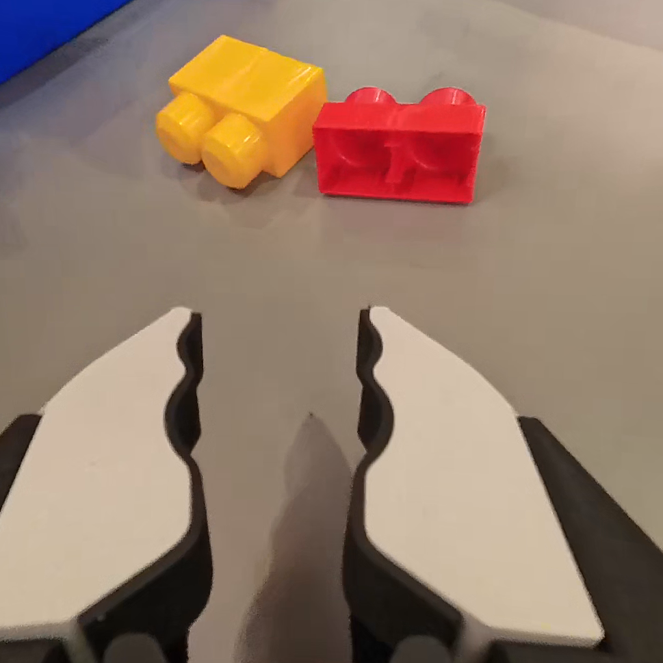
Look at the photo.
3D dist the grey table seen at <622, 267> to the red two-stud block seen at <401, 146>: 92 millimetres
farther object (the point at <596, 23> | the yellow two-stud block seen at <245, 111>): the point at <596, 23>
closer one (the grey table seen at <622, 267>, the point at <104, 631>): the point at <104, 631>
distance the point at <596, 23> to the yellow two-stud block seen at <245, 111>: 181 millimetres
Euclidean distance the point at <504, 480> to the point at <79, 246>: 224 millimetres
depth to the red two-stud block seen at <401, 146>: 222 millimetres
the point at <79, 246> camera depth: 245 millimetres
